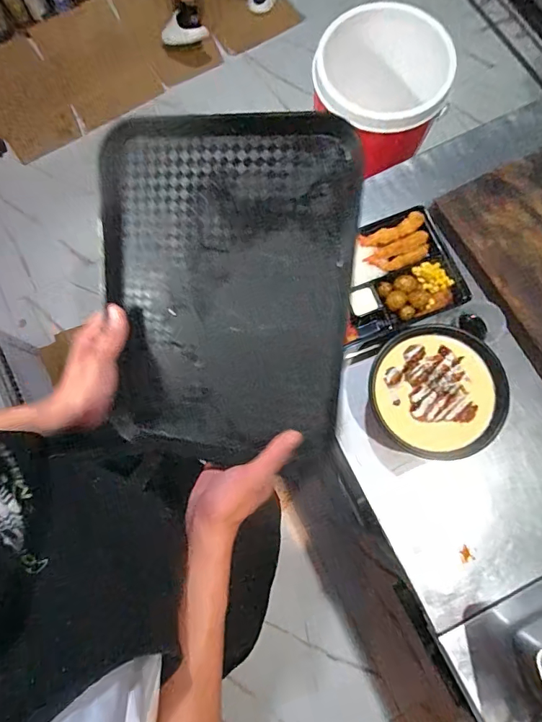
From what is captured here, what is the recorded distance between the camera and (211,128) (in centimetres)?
40.4

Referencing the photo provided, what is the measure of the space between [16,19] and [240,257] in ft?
5.957

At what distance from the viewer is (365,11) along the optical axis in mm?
789

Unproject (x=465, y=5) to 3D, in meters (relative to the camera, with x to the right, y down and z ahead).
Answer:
(0.737, -1.349, 1.638)

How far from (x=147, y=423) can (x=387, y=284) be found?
438 mm

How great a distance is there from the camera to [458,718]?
1.204 meters

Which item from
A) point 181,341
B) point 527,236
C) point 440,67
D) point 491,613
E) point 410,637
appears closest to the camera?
point 181,341

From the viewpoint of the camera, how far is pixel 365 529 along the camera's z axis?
133.1cm

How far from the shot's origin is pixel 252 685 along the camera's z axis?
1336 mm

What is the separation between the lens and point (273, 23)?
181.5cm

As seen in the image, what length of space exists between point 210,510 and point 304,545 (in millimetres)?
1078

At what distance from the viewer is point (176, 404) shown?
1.592ft

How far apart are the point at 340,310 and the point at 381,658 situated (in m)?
1.293

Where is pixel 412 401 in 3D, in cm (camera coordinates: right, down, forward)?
(20.6, 5.9, 62.9)

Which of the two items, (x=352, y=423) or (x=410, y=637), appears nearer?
(x=352, y=423)

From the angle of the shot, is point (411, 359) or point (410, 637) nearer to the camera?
point (411, 359)

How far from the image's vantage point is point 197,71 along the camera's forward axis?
1.802 m

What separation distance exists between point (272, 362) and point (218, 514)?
0.160m

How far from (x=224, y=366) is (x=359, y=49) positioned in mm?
711

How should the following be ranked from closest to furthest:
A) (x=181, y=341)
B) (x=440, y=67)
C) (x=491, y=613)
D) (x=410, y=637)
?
1. (x=181, y=341)
2. (x=491, y=613)
3. (x=440, y=67)
4. (x=410, y=637)

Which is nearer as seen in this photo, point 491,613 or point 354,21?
point 491,613

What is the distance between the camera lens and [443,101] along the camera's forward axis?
0.798 meters

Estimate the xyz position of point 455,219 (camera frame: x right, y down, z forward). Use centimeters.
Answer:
(30.5, -23.4, 71.3)
